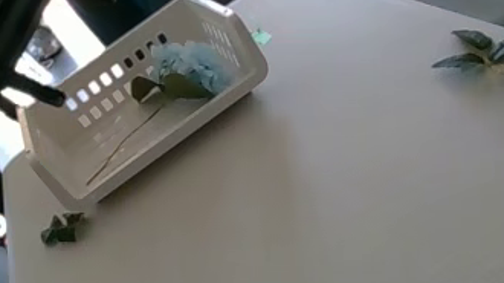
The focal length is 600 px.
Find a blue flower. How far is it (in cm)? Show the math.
Pixel: (203, 66)
Edge pixels: (153, 57), (229, 73)
Span in pixels = sqrt((229 - 153)**2 + (73 - 57)**2) = 78 px
Physical span ~ 13.0 cm
Distance = focal length * physical span / span in pixels = 600 * 13.0 / 78 = 100.0 cm
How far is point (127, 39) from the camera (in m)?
1.07
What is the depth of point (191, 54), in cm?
93.9
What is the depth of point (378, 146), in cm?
69.0
